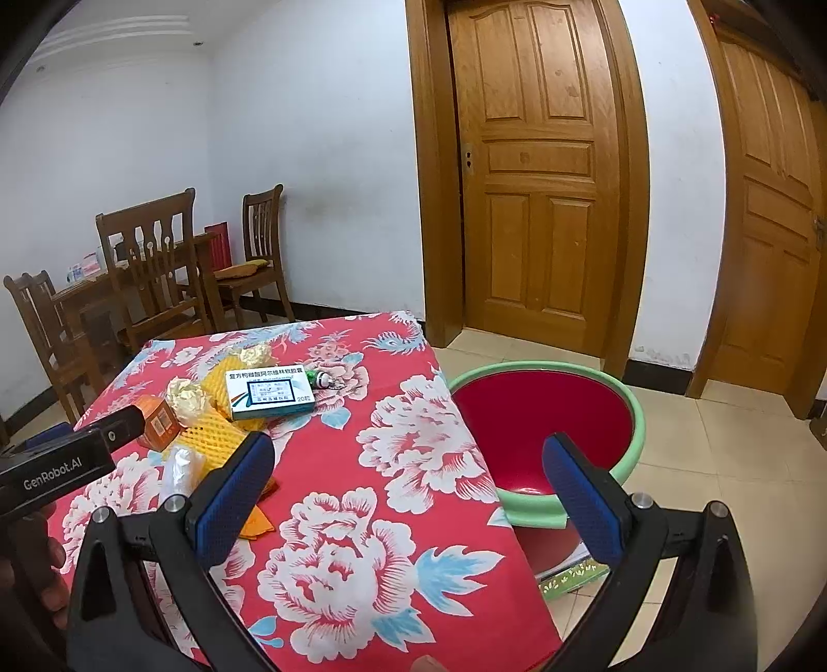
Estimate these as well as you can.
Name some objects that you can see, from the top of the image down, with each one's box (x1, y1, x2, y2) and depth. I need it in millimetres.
1. wooden door: [449, 0, 621, 356]; 1186 mm
2. wooden chair: [218, 184, 295, 329]; 1775 mm
3. wooden chair: [96, 188, 211, 353]; 856 mm
4. yellow foam net: [200, 355, 246, 418]; 292 mm
5. red green plastic bucket: [450, 361, 645, 572]; 451 mm
6. white medicine box: [226, 364, 315, 420]; 302 mm
7. small green bottle: [305, 370, 333, 389]; 357 mm
8. yellow foam net: [178, 410, 248, 470]; 255 mm
9. yellow foam net: [232, 418, 267, 432]; 284 mm
10. clear plastic bag: [159, 442, 206, 503]; 190 mm
11. orange cloth: [239, 506, 274, 540]; 186 mm

